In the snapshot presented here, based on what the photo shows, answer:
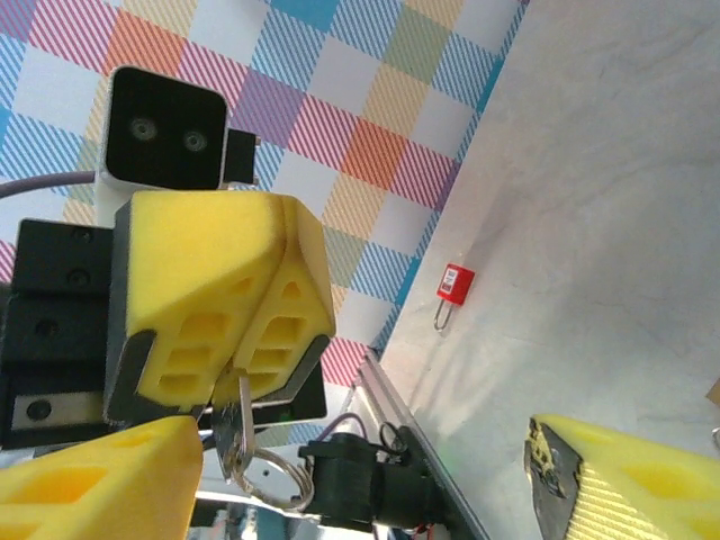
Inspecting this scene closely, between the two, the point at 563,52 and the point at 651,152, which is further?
the point at 563,52

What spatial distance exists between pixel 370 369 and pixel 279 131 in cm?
40.7

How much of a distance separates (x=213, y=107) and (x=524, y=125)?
473mm

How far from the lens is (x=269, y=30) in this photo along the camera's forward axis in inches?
24.42

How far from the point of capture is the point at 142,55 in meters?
0.593

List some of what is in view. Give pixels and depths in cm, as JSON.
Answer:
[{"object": "small silver key", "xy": [233, 433], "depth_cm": 11.2}]

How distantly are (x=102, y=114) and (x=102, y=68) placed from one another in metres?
0.059

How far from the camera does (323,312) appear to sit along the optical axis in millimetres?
108

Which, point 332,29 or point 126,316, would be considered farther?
point 332,29

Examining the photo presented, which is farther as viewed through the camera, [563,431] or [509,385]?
[509,385]

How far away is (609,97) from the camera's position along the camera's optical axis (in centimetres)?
42.5

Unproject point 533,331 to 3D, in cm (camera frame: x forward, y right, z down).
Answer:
(42.3, 17.2, 5.7)

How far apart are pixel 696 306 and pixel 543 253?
16.1cm

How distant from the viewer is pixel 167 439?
0.261 feet

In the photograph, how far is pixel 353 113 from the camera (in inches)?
26.59

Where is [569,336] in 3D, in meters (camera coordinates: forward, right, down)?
(0.381, 0.186, 0.057)

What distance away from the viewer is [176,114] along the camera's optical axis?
0.168 metres

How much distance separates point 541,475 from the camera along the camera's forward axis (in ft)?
0.281
